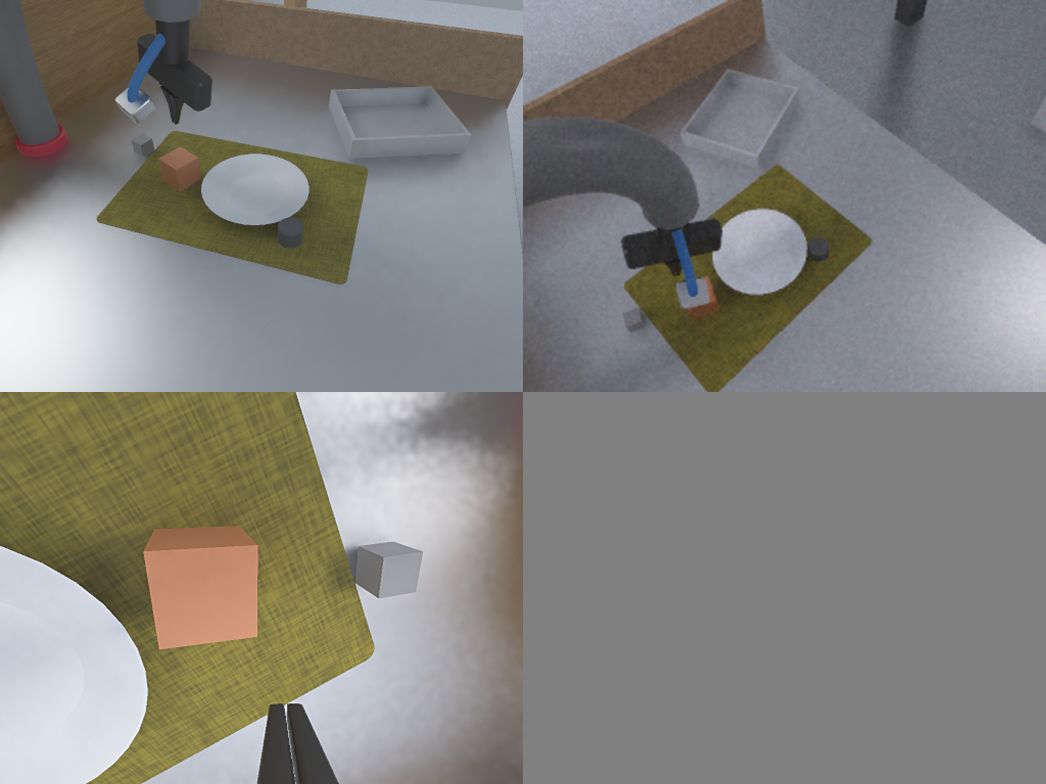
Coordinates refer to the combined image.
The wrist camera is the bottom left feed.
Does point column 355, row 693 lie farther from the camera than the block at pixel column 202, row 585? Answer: Yes.
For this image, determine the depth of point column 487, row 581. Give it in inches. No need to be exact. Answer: Around 9 in.
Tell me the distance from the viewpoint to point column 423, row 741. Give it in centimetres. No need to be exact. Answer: It's about 30 cm away.
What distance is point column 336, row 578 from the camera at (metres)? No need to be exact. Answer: Maybe 0.19 m.
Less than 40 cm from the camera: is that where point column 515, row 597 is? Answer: Yes.
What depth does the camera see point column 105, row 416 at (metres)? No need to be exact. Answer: Close to 0.13 m.
